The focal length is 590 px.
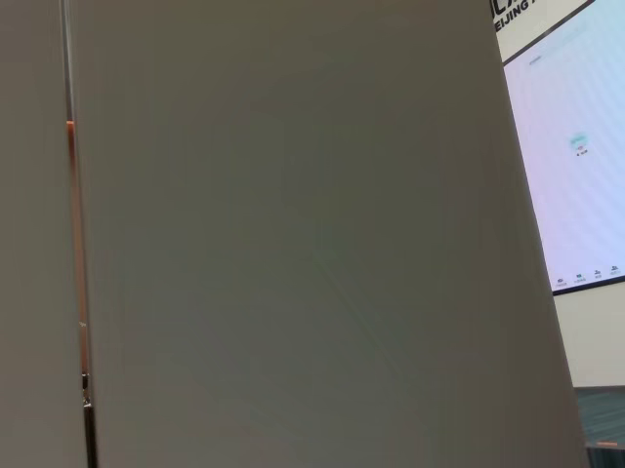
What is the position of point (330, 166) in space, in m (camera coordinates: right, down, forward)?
(0.009, -0.053, 0.452)

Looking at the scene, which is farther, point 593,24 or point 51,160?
point 593,24

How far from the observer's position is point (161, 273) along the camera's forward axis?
0.382m

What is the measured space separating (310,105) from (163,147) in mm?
119

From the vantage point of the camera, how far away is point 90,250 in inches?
14.51

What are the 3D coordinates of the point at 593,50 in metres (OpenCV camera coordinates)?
(2.343, -1.587, 5.106)

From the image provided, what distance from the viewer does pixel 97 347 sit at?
357 millimetres

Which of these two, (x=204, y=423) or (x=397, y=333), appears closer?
(x=204, y=423)

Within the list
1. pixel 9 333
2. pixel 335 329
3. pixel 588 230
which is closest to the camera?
pixel 9 333

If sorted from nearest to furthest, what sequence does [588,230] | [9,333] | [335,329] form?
[9,333], [335,329], [588,230]

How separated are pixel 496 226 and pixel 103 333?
33.6 centimetres

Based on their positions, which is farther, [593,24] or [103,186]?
[593,24]

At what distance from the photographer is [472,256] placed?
0.499 m

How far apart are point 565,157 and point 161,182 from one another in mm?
5398

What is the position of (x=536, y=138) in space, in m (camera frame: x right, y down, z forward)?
(2.036, -0.905, 5.577)

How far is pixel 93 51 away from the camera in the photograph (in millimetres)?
398

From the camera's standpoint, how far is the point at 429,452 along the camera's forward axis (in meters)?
0.440

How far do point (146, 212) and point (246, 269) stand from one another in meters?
0.076

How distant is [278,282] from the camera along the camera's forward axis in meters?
0.415

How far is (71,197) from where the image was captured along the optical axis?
0.372 meters

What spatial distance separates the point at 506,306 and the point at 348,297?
0.518 feet

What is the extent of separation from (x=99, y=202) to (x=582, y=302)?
17.282ft

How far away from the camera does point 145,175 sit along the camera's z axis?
1.288 ft
